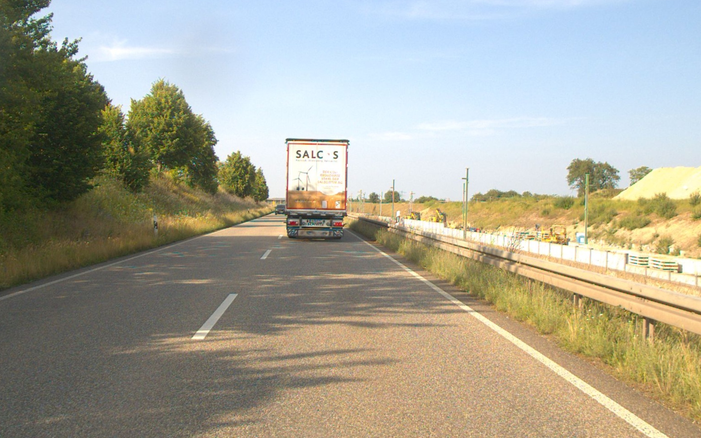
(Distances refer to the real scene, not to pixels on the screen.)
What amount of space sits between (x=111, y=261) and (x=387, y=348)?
1321 cm

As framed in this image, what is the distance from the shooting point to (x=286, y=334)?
8.67 m

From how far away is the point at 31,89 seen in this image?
19982 mm

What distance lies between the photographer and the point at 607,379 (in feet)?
22.0

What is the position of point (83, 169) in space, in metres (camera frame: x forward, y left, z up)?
(27.55, 10.14, 1.78)

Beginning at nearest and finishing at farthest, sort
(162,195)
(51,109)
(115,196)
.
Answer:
(51,109)
(115,196)
(162,195)

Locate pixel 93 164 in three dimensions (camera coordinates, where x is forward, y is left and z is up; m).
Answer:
(28.79, 10.19, 2.08)

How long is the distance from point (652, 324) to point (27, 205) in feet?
68.9

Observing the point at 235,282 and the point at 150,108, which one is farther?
the point at 150,108

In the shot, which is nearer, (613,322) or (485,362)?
(485,362)

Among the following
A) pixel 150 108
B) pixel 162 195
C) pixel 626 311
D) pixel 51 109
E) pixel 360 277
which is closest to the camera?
pixel 626 311

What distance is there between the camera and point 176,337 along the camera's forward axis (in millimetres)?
8335

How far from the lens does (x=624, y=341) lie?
25.9 ft

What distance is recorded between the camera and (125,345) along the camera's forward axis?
787 centimetres

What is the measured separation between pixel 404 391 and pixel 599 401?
5.03 feet

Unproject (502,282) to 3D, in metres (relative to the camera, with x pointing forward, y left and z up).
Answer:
(12.45, -2.56, -1.02)

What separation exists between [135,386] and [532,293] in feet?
21.7

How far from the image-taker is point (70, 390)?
5.99m

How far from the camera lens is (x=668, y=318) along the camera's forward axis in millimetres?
7058

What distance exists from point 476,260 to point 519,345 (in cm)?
699

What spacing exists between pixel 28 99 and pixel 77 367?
1992 centimetres

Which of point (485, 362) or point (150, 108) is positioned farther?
point (150, 108)

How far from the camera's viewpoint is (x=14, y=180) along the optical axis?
75.3ft
